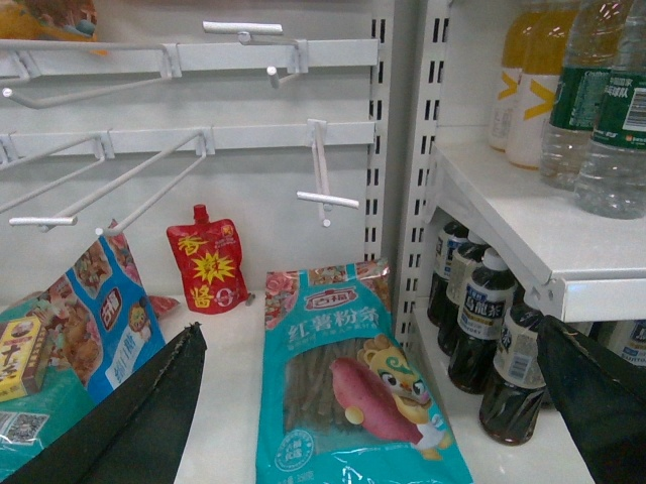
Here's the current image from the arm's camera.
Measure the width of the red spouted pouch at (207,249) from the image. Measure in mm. 94
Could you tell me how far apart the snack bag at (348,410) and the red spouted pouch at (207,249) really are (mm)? 310
